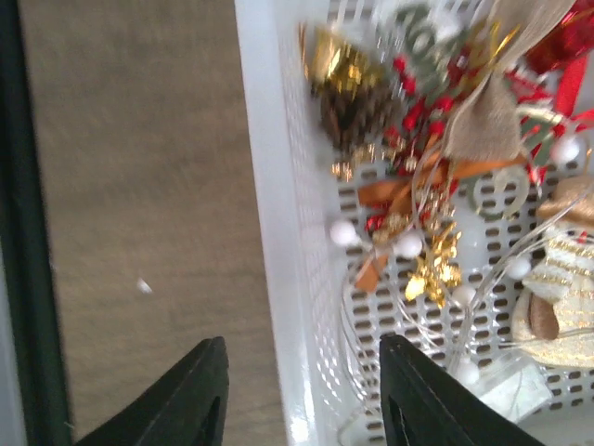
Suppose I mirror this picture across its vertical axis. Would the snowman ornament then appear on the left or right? Left
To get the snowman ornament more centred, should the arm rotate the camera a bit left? No
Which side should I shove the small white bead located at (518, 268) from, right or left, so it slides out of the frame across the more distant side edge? Right
